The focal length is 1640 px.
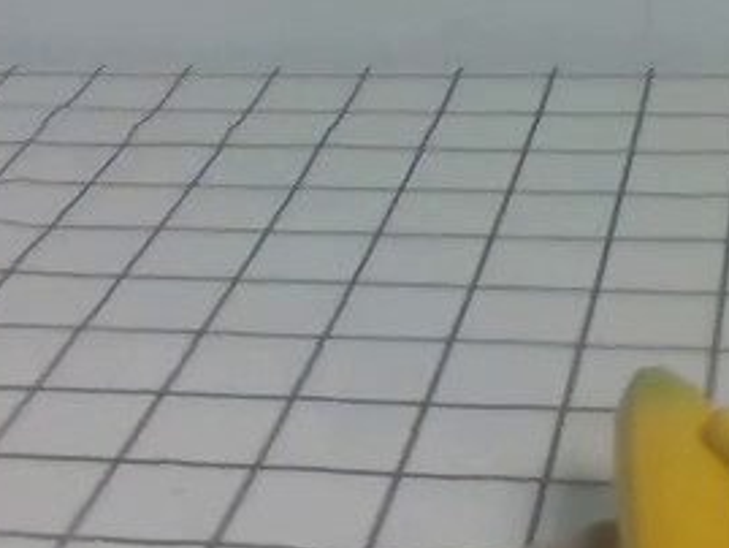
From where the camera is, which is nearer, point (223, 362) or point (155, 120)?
point (223, 362)

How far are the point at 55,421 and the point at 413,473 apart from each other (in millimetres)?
137

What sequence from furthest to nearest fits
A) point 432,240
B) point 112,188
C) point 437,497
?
point 112,188 > point 432,240 > point 437,497

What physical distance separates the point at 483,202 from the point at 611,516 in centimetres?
23.2

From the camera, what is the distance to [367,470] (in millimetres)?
552

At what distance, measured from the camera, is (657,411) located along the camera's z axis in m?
0.480

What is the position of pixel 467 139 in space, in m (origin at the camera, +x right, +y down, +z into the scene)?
(0.049, -0.064, 0.777)

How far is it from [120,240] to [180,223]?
26 millimetres

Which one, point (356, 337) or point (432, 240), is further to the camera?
point (432, 240)

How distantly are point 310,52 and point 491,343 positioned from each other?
298 mm

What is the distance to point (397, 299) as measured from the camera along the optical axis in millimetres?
650

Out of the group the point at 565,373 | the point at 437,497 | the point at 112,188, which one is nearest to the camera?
the point at 437,497

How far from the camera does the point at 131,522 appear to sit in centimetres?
54.3

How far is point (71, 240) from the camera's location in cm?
73.1

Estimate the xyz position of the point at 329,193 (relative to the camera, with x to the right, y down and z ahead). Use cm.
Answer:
(-1.6, -3.6, 74.3)

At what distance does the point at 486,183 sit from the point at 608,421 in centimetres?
20.0

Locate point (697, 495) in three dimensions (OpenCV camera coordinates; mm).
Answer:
(90, 60, 443)

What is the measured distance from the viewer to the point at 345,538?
52.1 cm

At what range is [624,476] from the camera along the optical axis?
0.464 m

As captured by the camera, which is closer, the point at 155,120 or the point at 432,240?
the point at 432,240

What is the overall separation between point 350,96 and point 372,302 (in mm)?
215

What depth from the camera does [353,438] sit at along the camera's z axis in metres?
0.569

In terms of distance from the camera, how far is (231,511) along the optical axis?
21.32 inches
